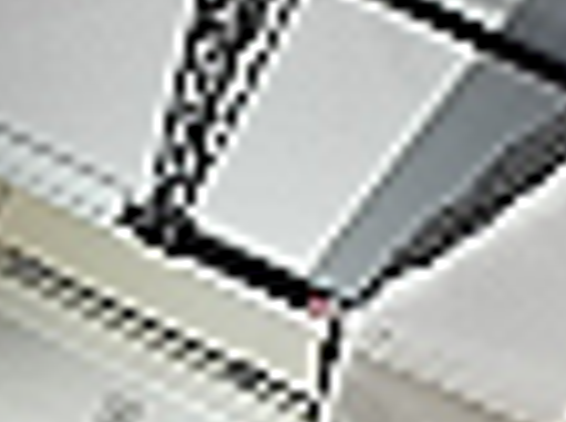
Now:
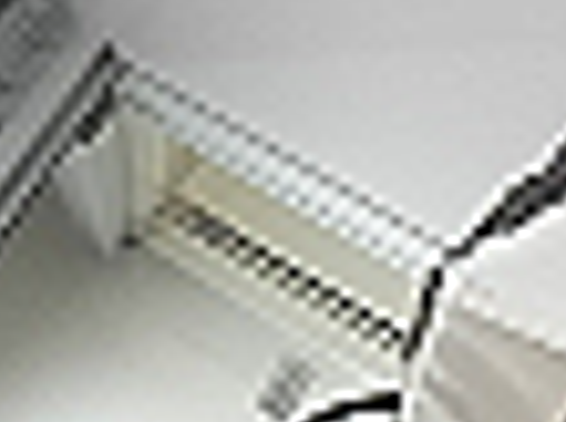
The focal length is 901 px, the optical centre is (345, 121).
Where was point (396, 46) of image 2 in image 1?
out of view
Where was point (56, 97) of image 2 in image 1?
out of view
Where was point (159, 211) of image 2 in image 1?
out of view
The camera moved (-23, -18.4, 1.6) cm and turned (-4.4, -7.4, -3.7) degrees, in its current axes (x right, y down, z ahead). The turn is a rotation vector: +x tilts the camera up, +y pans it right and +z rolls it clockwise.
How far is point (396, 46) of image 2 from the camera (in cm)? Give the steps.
Match in image 1: out of view, so can't triangulate
Depth ~ 121.6 cm
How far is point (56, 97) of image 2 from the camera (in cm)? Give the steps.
Match in image 1: out of view, so can't triangulate
Depth ~ 168.1 cm
